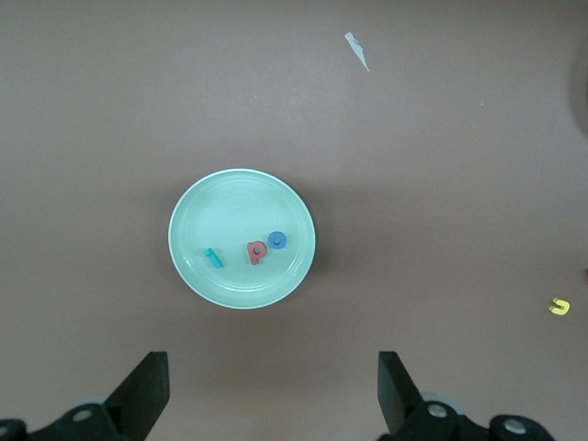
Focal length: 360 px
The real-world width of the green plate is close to 19.9cm.
